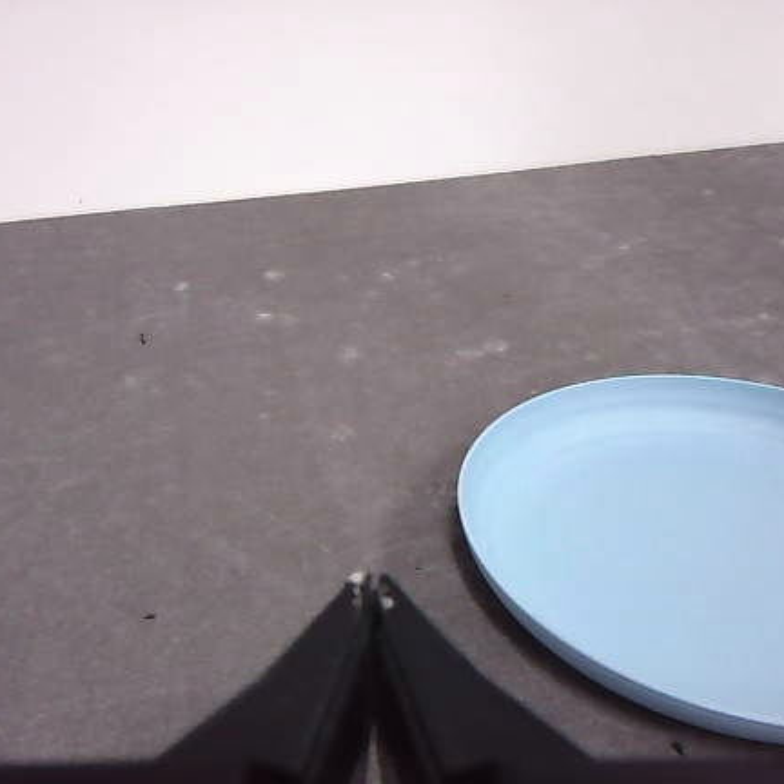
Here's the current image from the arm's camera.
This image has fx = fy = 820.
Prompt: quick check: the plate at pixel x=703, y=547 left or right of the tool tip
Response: Right

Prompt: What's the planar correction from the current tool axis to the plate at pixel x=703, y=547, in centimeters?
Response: Right by 12.8 cm and down by 8.0 cm

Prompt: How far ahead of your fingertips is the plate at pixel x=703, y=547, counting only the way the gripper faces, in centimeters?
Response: About 16.9 cm

